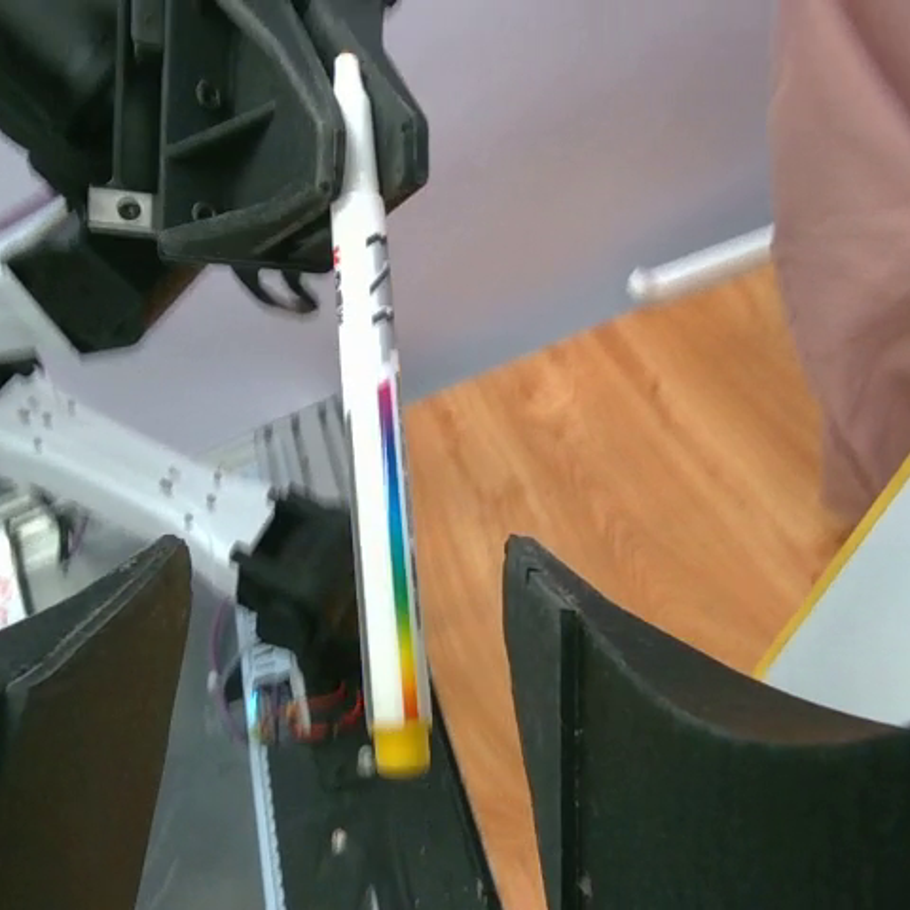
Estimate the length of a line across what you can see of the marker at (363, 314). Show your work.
Physical size ≈ 13.1 cm
Edge pixels: (341, 56), (404, 775)
Size in the image = √((404 − 341)² + (775 − 56)²) = 722 px
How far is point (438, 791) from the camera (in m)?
0.504
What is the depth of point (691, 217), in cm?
78.6
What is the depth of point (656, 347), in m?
0.730
